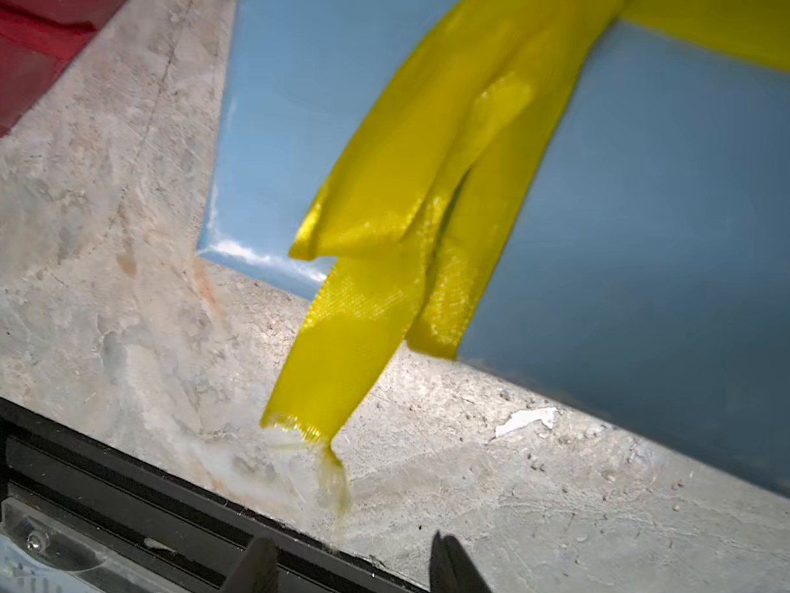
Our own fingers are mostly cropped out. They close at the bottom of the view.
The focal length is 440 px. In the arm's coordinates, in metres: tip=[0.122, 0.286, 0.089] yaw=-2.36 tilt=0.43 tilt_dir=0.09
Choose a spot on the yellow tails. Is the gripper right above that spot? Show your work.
Yellow tails: pixel (382, 229)
Where the gripper would land: (417, 405)
Offset right in the image ≈ 0.006 m (as if seen from straight overhead; perspective puts the point's pixel left of the landing spot)
Offset up in the image ≈ 0.066 m
Image right, in the arm's axes = (cos(yaw), sin(yaw)) = (cos(-2.36), sin(-2.36)) = (-0.710, -0.704)
Image up, in the arm's axes = (-sin(yaw), cos(yaw)) = (0.704, -0.710)
Move = offset right · image right + offset up · image up = 0.006 · (-0.710, -0.704) + 0.066 · (0.704, -0.710) = (0.042, -0.051) m
New position = tip + move = (0.122, 0.286) + (0.042, -0.051) = (0.164, 0.235) m
Distance to move = √(0.042² + (-0.051)²) = 0.066 m
Lined up (within 0.02 m)? 0.066 ≥ 0.02, so no
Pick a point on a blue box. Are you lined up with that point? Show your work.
Blue box: pixel (720, 265)
Where the gripper would land: (417, 405)
Offset right in the image ≈ 0.061 m
Offset up in the image ≈ 0.061 m
Image right, in the arm's axes = (cos(yaw), sin(yaw)) = (cos(-2.36), sin(-2.36)) = (-0.710, -0.704)
Image up, in the arm's axes = (-sin(yaw), cos(yaw)) = (0.704, -0.710)
Move = offset right · image right + offset up · image up = 0.061 · (-0.710, -0.704) + 0.061 · (0.704, -0.710) = (0.000, -0.086) m
New position = tip + move = (0.122, 0.286) + (0.000, -0.086) = (0.122, 0.200) m
Distance to move = √(0.000² + (-0.086)²) = 0.086 m
Lined up (within 0.02 m)? 0.086 ≥ 0.02, so no
